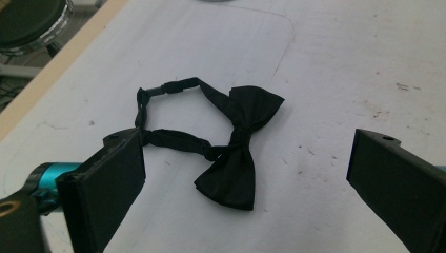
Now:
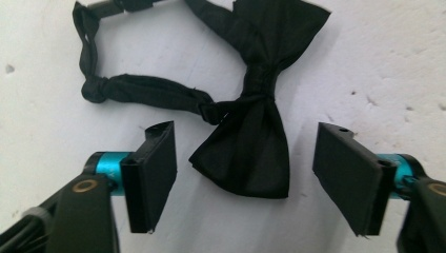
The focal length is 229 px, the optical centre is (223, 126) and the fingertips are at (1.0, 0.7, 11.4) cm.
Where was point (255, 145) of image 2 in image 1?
[234, 174]
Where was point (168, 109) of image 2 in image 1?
[185, 151]
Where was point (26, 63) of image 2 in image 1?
[102, 120]
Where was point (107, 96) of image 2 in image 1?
[149, 141]
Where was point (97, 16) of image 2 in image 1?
[149, 95]
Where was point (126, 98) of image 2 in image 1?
[160, 143]
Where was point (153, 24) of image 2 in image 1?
[181, 101]
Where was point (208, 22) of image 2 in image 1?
[214, 102]
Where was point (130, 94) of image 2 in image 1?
[163, 141]
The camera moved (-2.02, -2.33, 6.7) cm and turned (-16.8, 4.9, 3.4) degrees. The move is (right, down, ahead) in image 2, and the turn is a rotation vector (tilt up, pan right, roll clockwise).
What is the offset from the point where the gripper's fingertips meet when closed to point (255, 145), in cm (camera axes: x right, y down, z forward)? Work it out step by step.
In image 1: (234, 174)
Lens distortion: small
Without the rotation = (234, 174) rotated by (16.8, -4.9, -3.4) degrees = (215, 106)
Disparity in x = 215 − 255 = -40 px
Pixels from centre = 215 − 223 = -8 px
Depth = (focal length × move right − pixels from centre × move ahead) ÷ disparity = (229 × (-2.02) − (-8) × 6.7) ÷ (-40) = (-462.58 − (-53.6)) ÷ (-40) = -408.98 ÷ (-40) = 10.2 cm
Right of the camera = (x − centre x) × depth ÷ focal length = (255 − 223) × 10.2 ÷ 229 = 1.4 cm
Down from the camera = (y − centre y) × depth ÷ focal length = (145 − 126) × 10.2 ÷ 229 = 0.8 cm
Offset = (right, down, depth) − fingertips = (1.4, 0.8, 10.2) − (1.0, 0.7, 11.4) = (0.4, 0.1, -1.2) cm
If I closed now, would that point be between the fingertips? yes
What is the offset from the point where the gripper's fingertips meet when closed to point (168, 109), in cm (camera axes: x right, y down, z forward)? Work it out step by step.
In image 1: (185, 151)
Lens distortion: small
Without the rotation = (185, 151) rotated by (16.8, -4.9, -3.4) degrees = (163, 86)
Disparity in y = 86 − 109 = -23 px
Pixels from centre = 86 − 126 = -40 px
Depth = (focal length × move down − pixels from centre × move ahead) ÷ disparity = (229 × (-2.33) − (-40) × 6.7) ÷ (-23) = (-533.57 − (-268)) ÷ (-23) = -265.57 ÷ (-23) = 11.5 cm
Right of the camera = (x − centre x) × depth ÷ focal length = (168 − 223) × 11.5 ÷ 229 = -2.8 cm
Down from the camera = (y − centre y) × depth ÷ focal length = (109 − 126) × 11.5 ÷ 229 = -0.9 cm
Offset = (right, down, depth) − fingertips = (-2.8, -0.9, 11.5) − (1.0, 0.7, 11.4) = (-3.8, -1.6, 0.1) cm
If I closed now, would that point be between the fingertips? maybe
